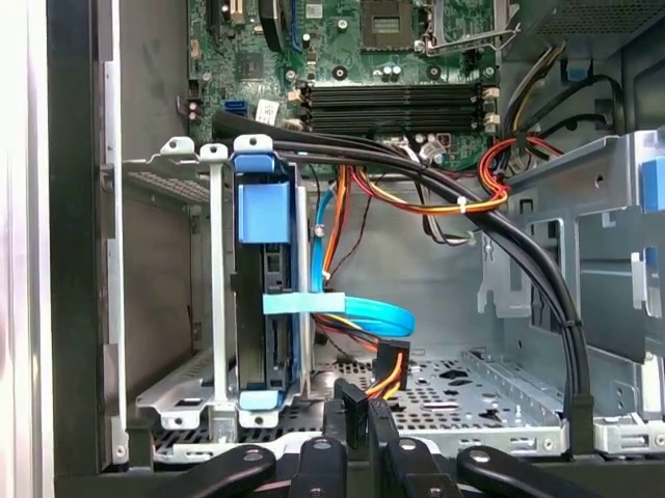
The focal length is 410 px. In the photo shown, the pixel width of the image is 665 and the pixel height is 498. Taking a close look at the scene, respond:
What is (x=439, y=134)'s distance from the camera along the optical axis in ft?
1.045

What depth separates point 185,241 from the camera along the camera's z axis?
0.324m

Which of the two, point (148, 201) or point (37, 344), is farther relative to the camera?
point (37, 344)

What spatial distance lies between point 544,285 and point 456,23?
0.229 m

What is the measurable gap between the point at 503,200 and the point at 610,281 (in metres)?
0.073

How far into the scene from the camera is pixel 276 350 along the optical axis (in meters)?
0.188

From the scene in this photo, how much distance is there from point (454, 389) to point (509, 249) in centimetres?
9.4

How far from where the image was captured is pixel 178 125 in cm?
30.6

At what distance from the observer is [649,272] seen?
170mm

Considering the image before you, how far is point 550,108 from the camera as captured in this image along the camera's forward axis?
1.006 feet

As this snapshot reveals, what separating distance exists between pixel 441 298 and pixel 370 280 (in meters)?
0.060

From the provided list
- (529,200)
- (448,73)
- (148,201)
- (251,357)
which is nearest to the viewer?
(251,357)

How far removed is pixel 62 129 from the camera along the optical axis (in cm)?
16.7

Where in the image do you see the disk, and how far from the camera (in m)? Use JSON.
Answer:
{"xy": [275, 348], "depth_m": 0.188}

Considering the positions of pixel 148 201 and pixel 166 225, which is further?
pixel 166 225

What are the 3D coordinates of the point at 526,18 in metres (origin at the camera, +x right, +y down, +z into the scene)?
(0.137, -0.166, 0.287)

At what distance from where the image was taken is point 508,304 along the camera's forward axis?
281mm

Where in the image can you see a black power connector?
(351, 413)

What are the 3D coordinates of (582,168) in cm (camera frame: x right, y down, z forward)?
(13.4, -4.6, 21.9)

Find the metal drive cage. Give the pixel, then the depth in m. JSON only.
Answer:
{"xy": [218, 302], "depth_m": 0.186}
